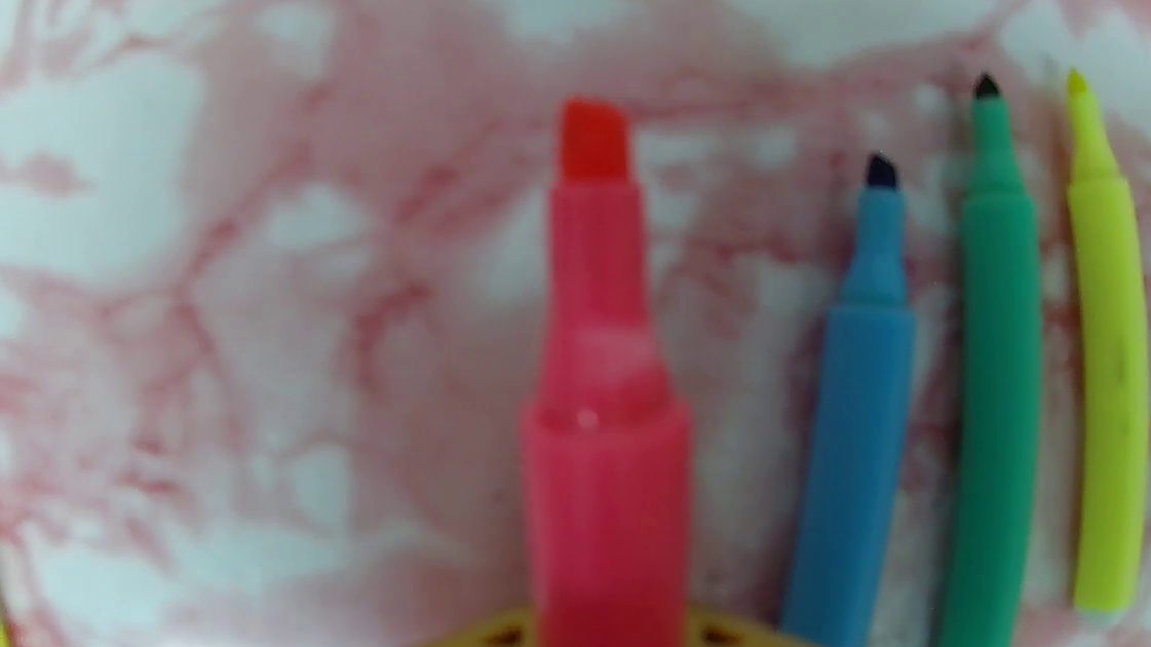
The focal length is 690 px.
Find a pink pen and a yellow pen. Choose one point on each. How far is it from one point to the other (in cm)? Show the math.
Pink pen: pixel (609, 432), depth ≈ 5.4 cm
Yellow pen: pixel (1111, 279), depth ≈ 10.8 cm
Offset in the image plane ≈ 10.0 cm
Depth offset = 10.8 - 5.4 = 5.4 cm
Straight-line distance = √(offset in the image plane² + depth offset²) = √(10.0² + 5.4²) = 11.4 cm
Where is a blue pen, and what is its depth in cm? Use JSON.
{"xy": [859, 425], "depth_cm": 9.7}
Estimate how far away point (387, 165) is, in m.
0.10
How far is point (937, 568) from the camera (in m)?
0.11
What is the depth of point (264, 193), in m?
0.10
